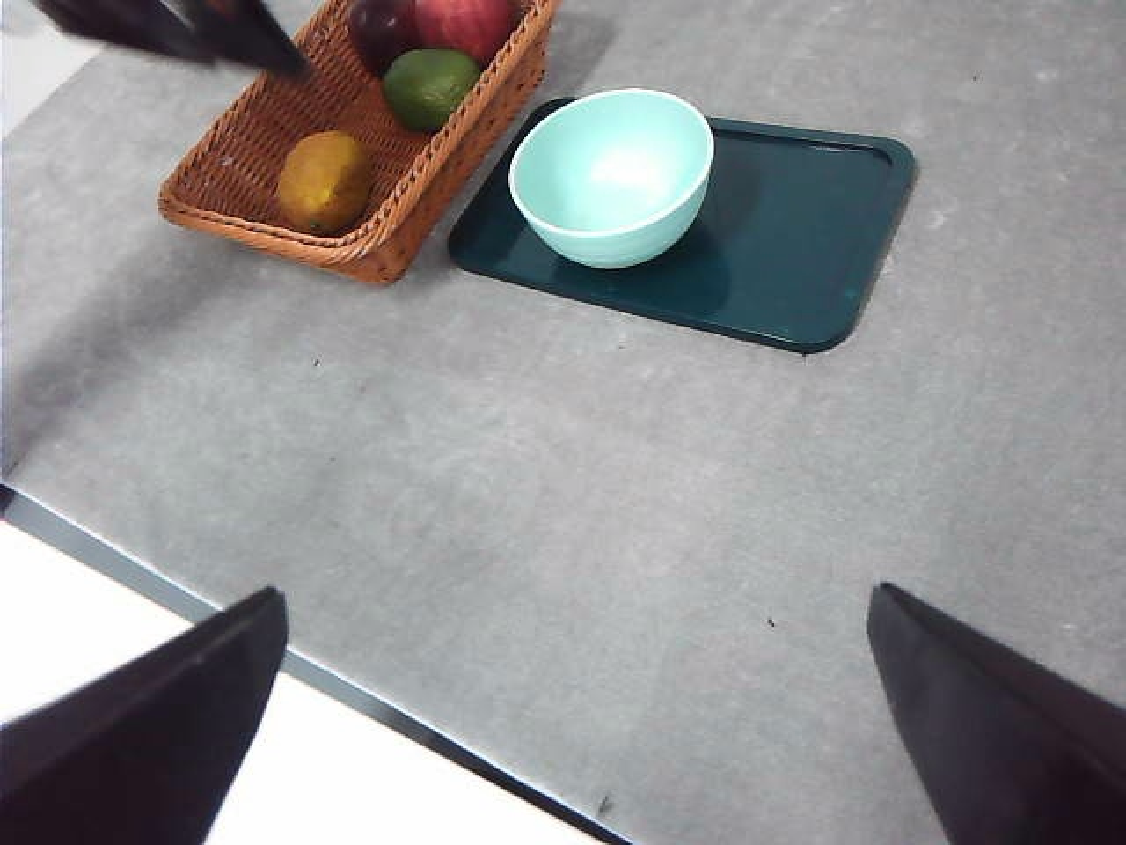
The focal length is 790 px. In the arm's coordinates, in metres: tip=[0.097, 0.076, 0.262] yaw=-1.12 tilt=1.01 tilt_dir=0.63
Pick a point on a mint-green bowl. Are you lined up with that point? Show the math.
Mint-green bowl: pixel (607, 180)
Where the gripper would land if lowered straight down: (742, 837)
Offset right in the image: about -0.041 m
Offset up in the image: about 0.377 m
Image right, in the arm's axes = (cos(yaw), sin(yaw)) = (cos(-1.12), sin(-1.12)) = (0.436, -0.900)
Image up, in the arm's axes = (-sin(yaw), cos(yaw)) = (0.900, 0.436)
Move = offset right * image right + offset up * image up = -0.041 * (0.436, -0.900) + 0.377 * (0.900, 0.436) = (0.321, 0.201) m
Target = tip + move = (0.097, 0.076) + (0.321, 0.201) = (0.418, 0.277) m
Distance to move = sqrt(0.321^2 + 0.201^2) = 0.379 m
Lined up (within 0.02 m)? 0.379 >= 0.02, so no
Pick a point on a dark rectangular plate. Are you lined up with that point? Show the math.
Dark rectangular plate: pixel (776, 263)
Where the gripper would land if lowered straight down: (742, 837)
Offset right in the image: about 0.055 m
Offset up in the image: about 0.295 m
Image right, in the arm's axes = (cos(yaw), sin(yaw)) = (cos(-1.12), sin(-1.12)) = (0.436, -0.900)
Image up, in the arm's axes = (-sin(yaw), cos(yaw)) = (0.900, 0.436)
Move = offset right * image right + offset up * image up = 0.055 * (0.436, -0.900) + 0.295 * (0.900, 0.436) = (0.289, 0.079) m
Target = tip + move = (0.097, 0.076) + (0.289, 0.079) = (0.386, 0.155) m
Distance to move = sqrt(0.289^2 + 0.079^2) = 0.300 m
Lined up (within 0.02 m)? 0.300 >= 0.02, so no
